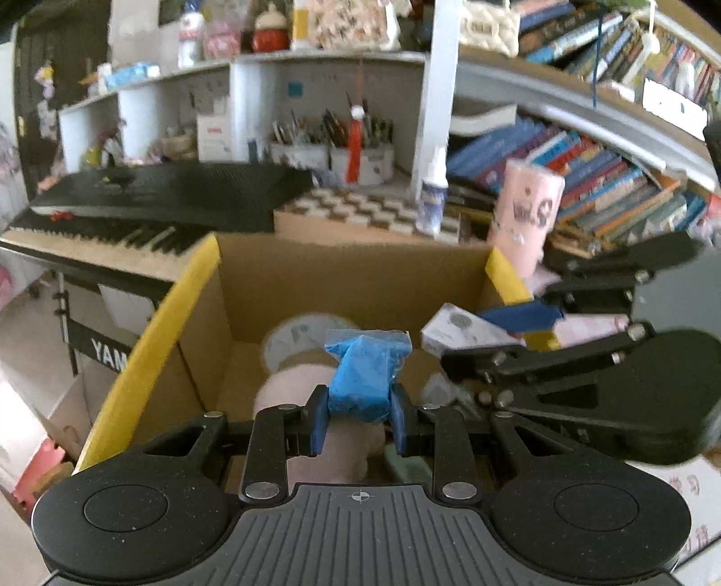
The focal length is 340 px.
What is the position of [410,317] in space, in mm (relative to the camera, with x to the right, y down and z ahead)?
(43, 7, 300)

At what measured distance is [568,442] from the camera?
0.070m

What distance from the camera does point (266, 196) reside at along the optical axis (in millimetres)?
505

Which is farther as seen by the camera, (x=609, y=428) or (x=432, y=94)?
(x=432, y=94)

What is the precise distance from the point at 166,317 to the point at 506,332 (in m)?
0.192

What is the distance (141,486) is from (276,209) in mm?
468

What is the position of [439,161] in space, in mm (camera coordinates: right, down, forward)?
(95, -186, 385)

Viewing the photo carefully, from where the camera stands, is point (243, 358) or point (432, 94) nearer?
point (243, 358)

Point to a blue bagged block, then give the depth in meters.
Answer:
(361, 377), 0.140 meters

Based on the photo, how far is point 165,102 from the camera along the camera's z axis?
737 millimetres

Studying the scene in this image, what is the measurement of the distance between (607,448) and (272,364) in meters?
0.238

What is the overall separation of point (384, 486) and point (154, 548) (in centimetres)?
4.6

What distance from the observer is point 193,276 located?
0.208 m

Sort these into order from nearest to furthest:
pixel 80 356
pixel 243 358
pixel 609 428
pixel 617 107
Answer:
pixel 609 428 < pixel 243 358 < pixel 617 107 < pixel 80 356

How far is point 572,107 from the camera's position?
1.643 feet

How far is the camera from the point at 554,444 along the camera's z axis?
0.071 metres

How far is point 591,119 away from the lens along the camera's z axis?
494 millimetres

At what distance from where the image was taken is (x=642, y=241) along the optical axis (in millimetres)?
131
